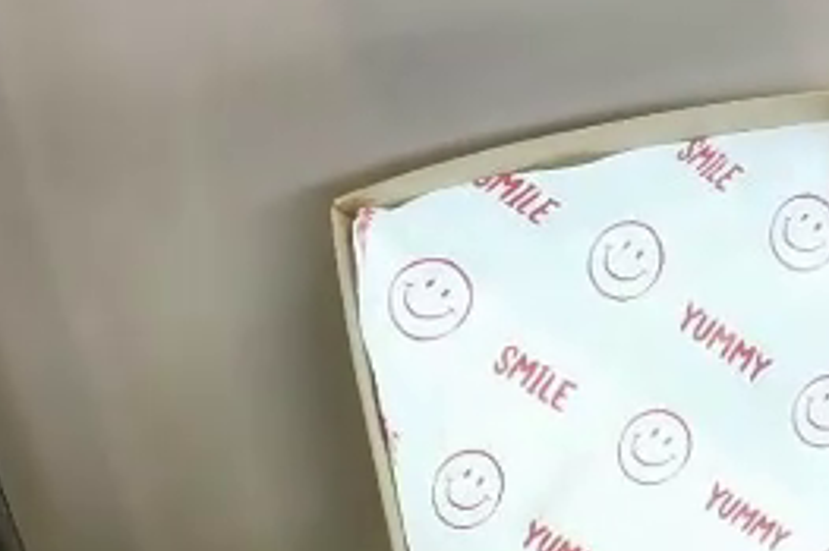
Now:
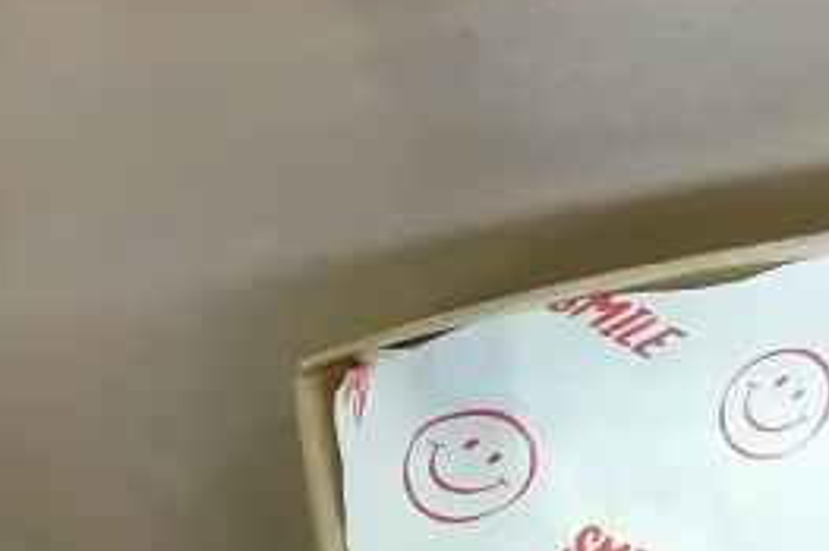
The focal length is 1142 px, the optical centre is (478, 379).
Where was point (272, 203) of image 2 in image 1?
[297, 138]
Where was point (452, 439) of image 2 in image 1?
[418, 279]
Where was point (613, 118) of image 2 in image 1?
[505, 79]
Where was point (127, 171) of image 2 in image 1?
[206, 120]
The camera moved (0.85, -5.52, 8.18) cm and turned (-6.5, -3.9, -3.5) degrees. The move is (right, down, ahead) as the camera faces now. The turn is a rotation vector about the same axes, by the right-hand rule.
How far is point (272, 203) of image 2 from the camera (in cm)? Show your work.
Same point in image 1: (297, 138)
Lens distortion: small
Corrected for the turn = (297, 138) rotated by (6.5, 3.9, 3.5) degrees = (391, -7)
Disparity in y = -7 - 203 = -210 px
Pixels from centre = -7 - 379 = -386 px
Depth = (focal length · move down - pixels from centre · move ahead) / disparity = (1142 · (-5.52) - (-386) · 8.18) / (-210) = (-6303.84 - (-3157.48)) / (-210) = -3146.36 / (-210) = 15.0 cm
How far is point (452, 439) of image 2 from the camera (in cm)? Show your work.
Same point in image 1: (418, 279)
Lens distortion: small
Corrected for the turn = (418, 279) rotated by (6.5, 3.9, 3.5) degrees = (506, 146)
Disparity in y = 146 - 439 = -293 px
Pixels from centre = 146 - 379 = -233 px
Depth = (focal length · move down - pixels from centre · move ahead) / disparity = (1142 · (-5.52) - (-233) · 8.18) / (-293) = (-6303.84 - (-1905.94)) / (-293) = -4397.9 / (-293) = 15.0 cm
